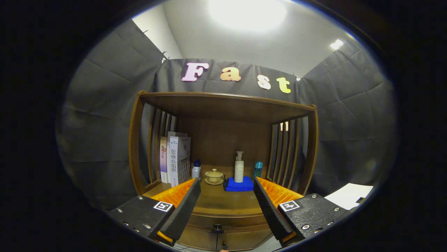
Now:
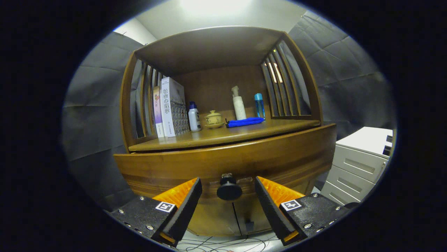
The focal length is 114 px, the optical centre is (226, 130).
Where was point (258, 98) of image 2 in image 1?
[259, 166]
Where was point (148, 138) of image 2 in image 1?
[154, 184]
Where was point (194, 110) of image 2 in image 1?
[198, 168]
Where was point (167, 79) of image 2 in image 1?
[176, 139]
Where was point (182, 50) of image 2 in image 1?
[196, 107]
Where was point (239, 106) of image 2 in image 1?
[239, 170]
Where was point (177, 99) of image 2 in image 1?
[183, 155]
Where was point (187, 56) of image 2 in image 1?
[201, 111]
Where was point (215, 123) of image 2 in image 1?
[215, 182]
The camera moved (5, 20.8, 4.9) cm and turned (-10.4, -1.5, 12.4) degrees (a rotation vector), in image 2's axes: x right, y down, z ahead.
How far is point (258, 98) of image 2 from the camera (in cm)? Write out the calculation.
Match in image 1: (259, 166)
Lens distortion: too large to triangulate
Depth by eye ≈ 44.6 cm
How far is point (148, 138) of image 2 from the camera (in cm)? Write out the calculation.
Match in image 1: (154, 184)
Lens distortion: too large to triangulate
Depth by eye ≈ 33.0 cm
